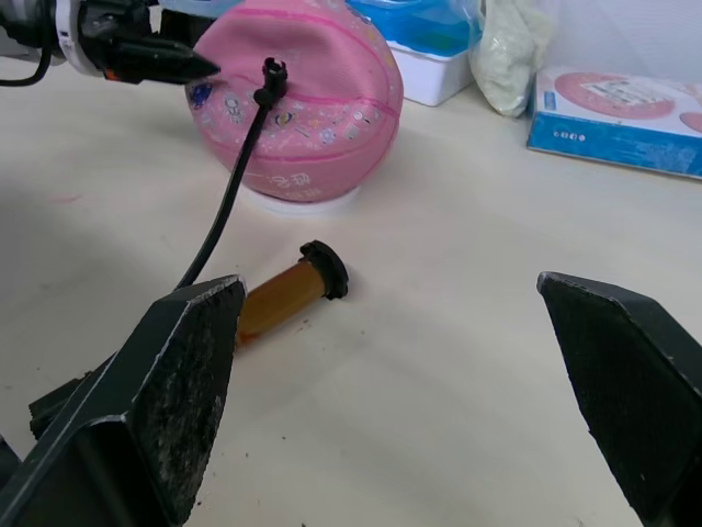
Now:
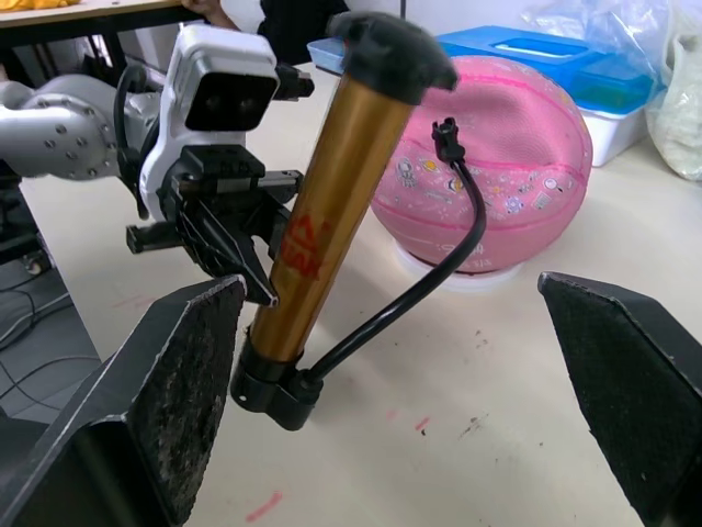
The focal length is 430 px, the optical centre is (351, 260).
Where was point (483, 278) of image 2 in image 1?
[320, 208]
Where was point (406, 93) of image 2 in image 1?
moved
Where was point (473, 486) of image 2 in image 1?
[300, 380]
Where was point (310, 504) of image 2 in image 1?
hidden
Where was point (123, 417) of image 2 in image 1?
on the gripper
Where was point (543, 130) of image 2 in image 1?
[349, 65]
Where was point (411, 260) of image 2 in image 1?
[255, 197]
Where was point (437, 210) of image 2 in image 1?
[263, 144]
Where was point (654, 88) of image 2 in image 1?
[472, 33]
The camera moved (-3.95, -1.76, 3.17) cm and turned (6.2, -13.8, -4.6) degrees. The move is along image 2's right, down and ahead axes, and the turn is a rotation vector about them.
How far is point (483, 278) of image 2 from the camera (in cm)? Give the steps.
Match in image 1: (320, 208)
Lens distortion: small
Without the rotation = (320, 208) rotated by (-6.2, 13.8, 4.6) degrees = (427, 256)
Disparity in x = 427 - 483 = -56 px
Pixels from centre = 427 - 351 = 76 px
Depth = (focal length * move right - pixels from centre * move ahead) / disparity = (430 * (-3.95) - 76 * 3.17) / (-56) = (-1698.5 - 240.92) / (-56) = -1939.42 / (-56) = 34.6 cm
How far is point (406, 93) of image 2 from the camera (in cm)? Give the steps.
Match in image 1: it moved, so can't triangulate
Depth ≈ 14.5 cm
